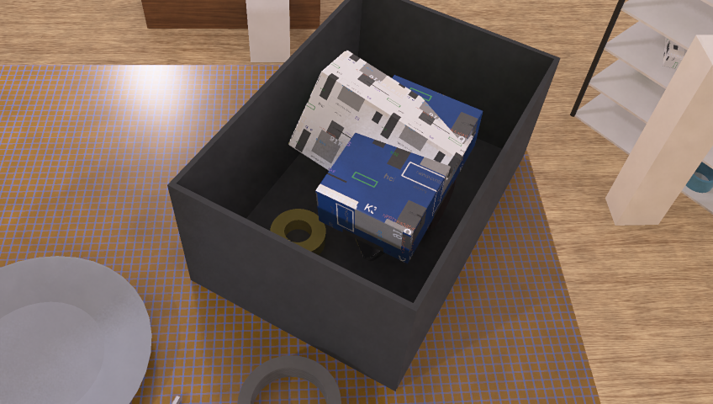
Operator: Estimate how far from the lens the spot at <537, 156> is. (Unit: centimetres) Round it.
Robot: 218
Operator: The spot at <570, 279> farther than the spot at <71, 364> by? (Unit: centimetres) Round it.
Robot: 120
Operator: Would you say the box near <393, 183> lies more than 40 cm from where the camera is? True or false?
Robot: true
